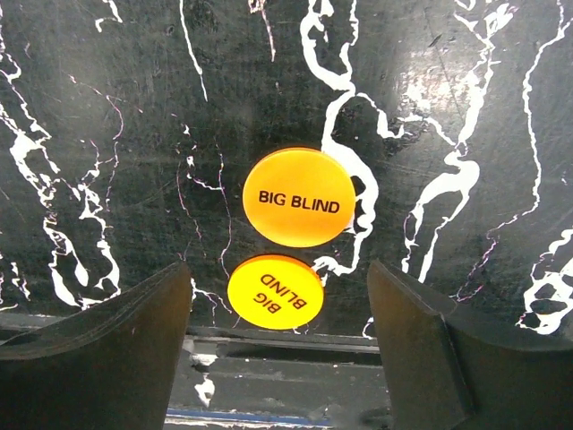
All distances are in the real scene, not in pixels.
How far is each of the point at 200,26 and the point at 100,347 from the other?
0.110 meters

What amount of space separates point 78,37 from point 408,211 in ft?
0.480

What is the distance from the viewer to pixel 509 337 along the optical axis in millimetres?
74

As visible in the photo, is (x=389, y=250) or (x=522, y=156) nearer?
(x=522, y=156)

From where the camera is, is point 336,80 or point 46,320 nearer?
point 336,80

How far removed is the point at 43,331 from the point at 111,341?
1.5 cm

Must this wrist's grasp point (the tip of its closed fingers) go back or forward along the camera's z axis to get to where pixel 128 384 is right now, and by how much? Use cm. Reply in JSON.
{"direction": "back", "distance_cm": 6.2}

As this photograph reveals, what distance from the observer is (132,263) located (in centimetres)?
19.8

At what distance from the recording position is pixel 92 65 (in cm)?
14.5

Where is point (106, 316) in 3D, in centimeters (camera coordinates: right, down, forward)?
(-4.2, 2.4, 9.0)

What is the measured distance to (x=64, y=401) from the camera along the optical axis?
6.2 centimetres

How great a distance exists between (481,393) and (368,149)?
10.7cm

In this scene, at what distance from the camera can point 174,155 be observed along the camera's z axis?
0.534 ft

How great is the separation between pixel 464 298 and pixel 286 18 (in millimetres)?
154

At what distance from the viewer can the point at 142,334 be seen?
0.096m

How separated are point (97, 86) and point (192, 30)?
0.045 metres

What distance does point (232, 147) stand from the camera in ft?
0.521

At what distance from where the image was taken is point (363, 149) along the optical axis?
0.155 m

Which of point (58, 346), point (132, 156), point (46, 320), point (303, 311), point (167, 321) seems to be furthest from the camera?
point (46, 320)

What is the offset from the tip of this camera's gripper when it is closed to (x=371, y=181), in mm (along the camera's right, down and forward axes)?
(38, -35, 14)

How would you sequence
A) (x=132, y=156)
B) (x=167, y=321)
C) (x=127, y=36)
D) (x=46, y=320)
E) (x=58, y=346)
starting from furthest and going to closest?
(x=46, y=320), (x=132, y=156), (x=127, y=36), (x=167, y=321), (x=58, y=346)

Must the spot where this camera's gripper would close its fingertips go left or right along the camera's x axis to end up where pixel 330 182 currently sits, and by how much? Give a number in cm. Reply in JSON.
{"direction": "right", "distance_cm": 2.1}

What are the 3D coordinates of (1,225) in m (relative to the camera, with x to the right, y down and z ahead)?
(-0.141, 0.005, 0.190)

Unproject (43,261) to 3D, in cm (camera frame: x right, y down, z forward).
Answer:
(-12.7, 2.4, 20.1)

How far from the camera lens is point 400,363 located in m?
0.107

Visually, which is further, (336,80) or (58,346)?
(336,80)

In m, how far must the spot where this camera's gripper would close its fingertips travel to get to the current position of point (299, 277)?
0.043
